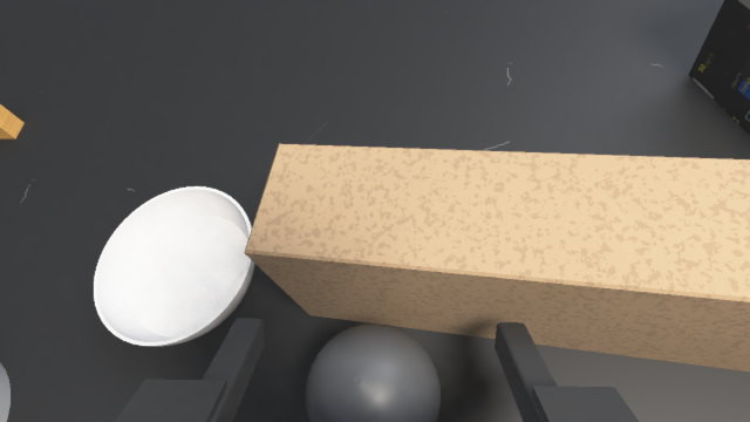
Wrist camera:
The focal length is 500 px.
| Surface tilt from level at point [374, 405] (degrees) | 23 |
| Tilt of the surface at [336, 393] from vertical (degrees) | 69 |
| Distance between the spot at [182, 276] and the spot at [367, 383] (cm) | 11.3 |
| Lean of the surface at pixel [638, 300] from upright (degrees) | 0 |
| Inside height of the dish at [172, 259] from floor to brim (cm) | 1.4 |
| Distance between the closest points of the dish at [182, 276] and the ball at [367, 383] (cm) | 4.5 |
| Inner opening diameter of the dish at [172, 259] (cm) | 6.7 |
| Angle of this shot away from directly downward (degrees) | 31 |
